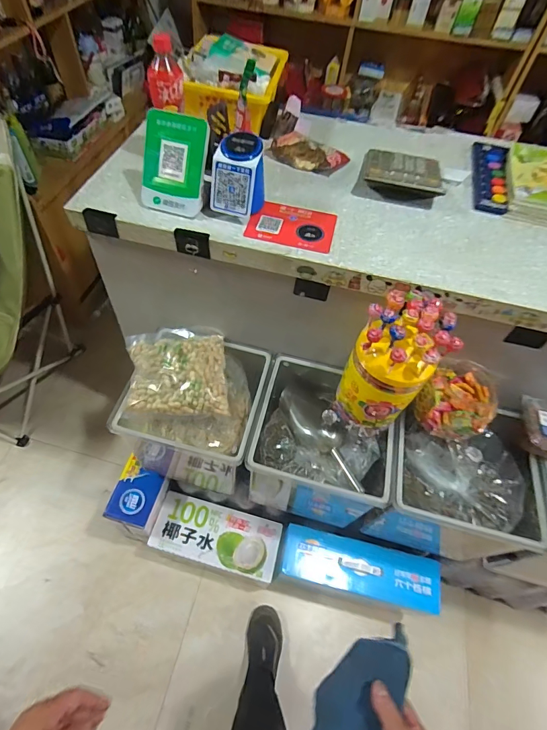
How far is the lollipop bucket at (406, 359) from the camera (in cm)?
71.0
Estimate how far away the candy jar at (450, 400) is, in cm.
79.1
